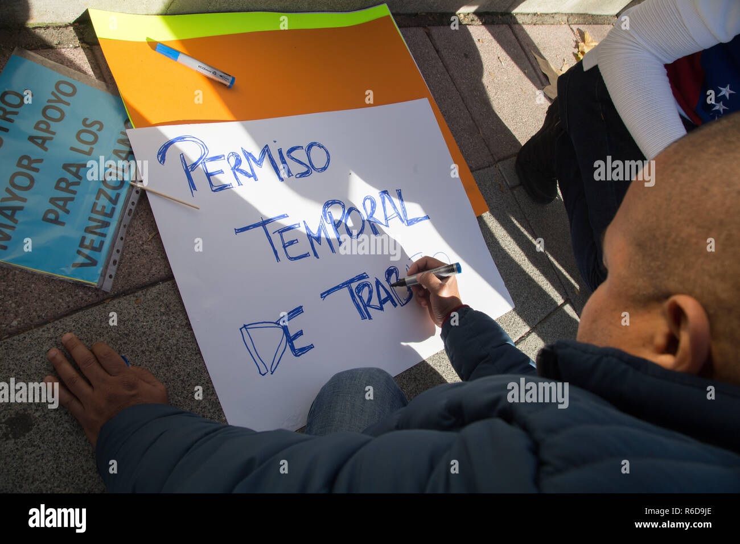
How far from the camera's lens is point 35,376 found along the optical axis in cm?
76

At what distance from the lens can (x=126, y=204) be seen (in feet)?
2.89

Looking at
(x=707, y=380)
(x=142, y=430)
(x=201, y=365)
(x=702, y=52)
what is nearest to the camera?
(x=707, y=380)

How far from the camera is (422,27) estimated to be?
147 centimetres

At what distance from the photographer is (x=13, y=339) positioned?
2.50ft

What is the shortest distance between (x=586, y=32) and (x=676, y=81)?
47.4 inches

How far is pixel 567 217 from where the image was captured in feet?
5.01

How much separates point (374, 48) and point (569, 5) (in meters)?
1.41

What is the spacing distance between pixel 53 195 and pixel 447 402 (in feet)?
3.05

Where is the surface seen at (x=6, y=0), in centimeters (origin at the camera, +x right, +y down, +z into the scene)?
(-80, -60, 82)

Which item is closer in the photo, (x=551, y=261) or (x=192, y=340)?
(x=192, y=340)

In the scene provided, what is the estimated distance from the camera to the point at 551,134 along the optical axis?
4.35 ft

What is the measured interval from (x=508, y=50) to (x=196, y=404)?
1.85m

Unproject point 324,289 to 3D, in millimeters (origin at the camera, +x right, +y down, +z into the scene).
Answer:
(-121, 46, 983)

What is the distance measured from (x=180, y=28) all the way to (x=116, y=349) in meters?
0.87

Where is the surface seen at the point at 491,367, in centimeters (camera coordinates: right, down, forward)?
(31, 24, 94)

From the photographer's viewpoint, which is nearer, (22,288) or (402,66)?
(22,288)

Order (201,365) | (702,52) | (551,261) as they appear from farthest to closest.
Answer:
1. (551,261)
2. (702,52)
3. (201,365)

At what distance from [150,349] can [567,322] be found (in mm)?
1364

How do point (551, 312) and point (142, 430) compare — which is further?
point (551, 312)

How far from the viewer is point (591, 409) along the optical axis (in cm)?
45

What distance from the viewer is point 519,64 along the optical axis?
1694mm

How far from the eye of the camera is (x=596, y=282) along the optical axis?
121cm
